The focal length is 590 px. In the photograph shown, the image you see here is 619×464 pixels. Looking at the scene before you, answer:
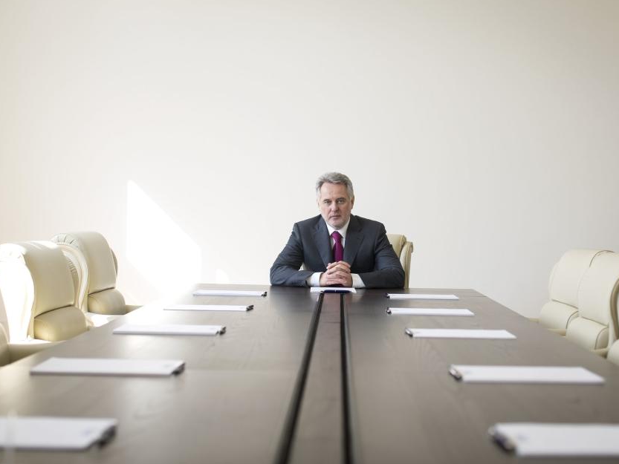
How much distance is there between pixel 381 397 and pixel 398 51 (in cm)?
583

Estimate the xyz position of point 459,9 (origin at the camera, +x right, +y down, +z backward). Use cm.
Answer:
(171, -254, -666)

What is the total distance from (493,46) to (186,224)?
4.06m

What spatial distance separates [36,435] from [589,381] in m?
1.41

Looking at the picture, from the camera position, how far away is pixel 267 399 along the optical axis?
1464mm

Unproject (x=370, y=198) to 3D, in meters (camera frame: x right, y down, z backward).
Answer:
(0.70, -0.38, -6.69)

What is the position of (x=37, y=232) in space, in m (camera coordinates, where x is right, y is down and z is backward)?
(-3.14, 0.01, -6.89)

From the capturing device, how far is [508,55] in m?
6.70

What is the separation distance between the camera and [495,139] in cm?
670

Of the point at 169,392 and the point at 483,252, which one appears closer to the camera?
the point at 169,392

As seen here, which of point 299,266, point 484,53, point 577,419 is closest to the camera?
point 577,419

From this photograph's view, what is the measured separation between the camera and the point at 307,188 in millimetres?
6700

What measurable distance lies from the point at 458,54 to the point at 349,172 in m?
1.84

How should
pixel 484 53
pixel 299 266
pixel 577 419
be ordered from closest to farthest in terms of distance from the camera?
1. pixel 577 419
2. pixel 299 266
3. pixel 484 53

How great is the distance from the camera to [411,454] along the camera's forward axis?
1133mm

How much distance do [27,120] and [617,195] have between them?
6898 millimetres

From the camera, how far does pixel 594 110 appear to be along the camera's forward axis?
22.1ft

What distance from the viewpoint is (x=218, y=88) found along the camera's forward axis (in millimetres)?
6761

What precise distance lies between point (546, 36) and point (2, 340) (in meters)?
6.36

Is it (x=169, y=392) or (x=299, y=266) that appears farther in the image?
(x=299, y=266)

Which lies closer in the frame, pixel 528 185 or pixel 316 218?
pixel 316 218

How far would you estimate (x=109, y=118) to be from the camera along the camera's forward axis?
685cm

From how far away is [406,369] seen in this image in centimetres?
176
